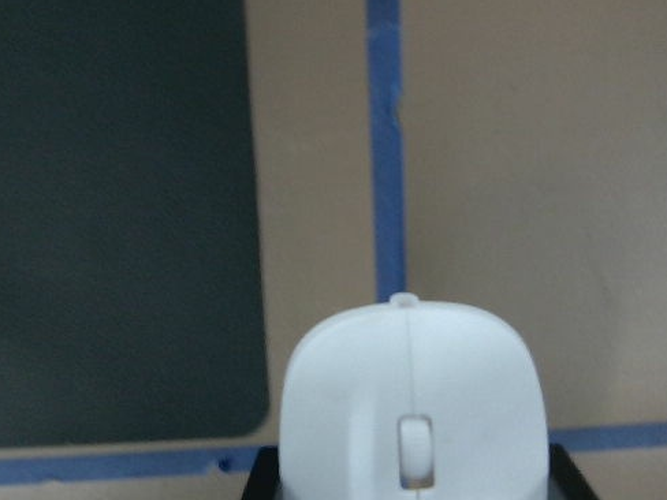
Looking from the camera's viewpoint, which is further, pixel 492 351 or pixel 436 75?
pixel 436 75

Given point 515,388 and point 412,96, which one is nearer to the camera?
point 515,388

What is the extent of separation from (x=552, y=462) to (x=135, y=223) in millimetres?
134

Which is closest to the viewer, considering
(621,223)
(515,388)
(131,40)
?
(515,388)

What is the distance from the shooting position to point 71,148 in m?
0.188

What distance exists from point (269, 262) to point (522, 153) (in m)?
0.086

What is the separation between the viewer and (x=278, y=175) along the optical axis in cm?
19.5

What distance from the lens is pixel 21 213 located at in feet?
0.630

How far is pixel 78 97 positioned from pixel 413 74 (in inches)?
3.81

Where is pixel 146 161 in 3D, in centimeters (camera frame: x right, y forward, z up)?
(-5.5, 19.1, 2.6)

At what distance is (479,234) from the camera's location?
202 mm

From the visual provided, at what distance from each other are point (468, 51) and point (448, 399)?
0.356ft

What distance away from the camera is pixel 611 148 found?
0.197 m

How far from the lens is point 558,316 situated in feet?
0.692

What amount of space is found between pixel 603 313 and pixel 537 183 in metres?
0.052

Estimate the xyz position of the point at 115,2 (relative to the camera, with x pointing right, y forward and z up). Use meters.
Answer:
(-0.060, 0.179, 0.069)

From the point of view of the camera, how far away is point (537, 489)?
0.131 m

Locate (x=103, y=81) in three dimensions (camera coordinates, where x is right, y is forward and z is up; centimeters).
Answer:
(-6.5, 18.4, 4.8)

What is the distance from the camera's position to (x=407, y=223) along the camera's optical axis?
20.1 cm

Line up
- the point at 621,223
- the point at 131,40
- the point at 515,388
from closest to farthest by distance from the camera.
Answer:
the point at 515,388, the point at 131,40, the point at 621,223

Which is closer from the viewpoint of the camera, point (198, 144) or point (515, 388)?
point (515, 388)

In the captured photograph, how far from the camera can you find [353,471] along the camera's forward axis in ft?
0.430

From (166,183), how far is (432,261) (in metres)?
0.086
